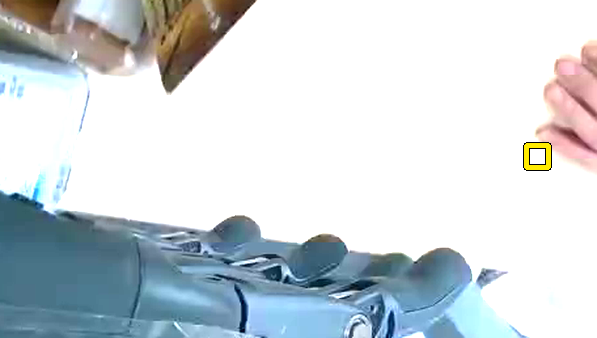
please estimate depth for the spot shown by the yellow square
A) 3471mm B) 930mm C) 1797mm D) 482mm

D

